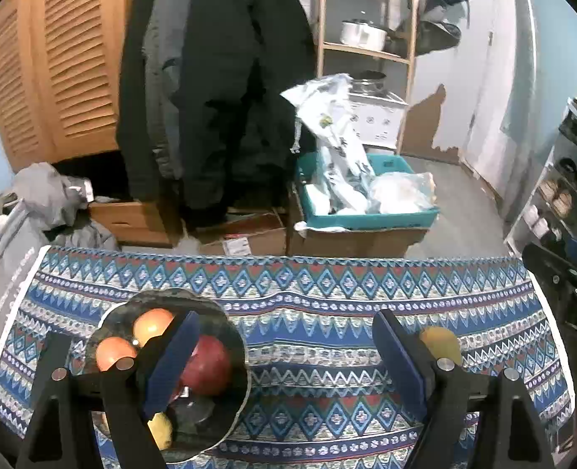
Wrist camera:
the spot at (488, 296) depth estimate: 38.7 cm
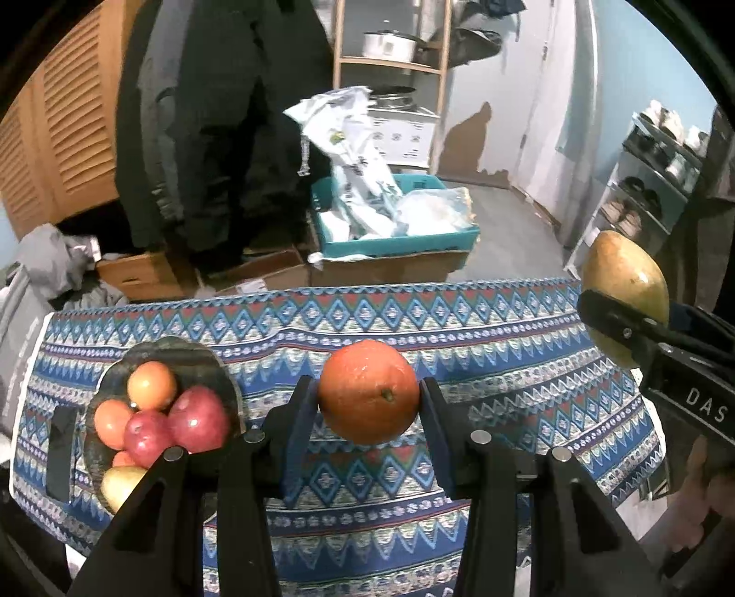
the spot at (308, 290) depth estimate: 38.2 cm
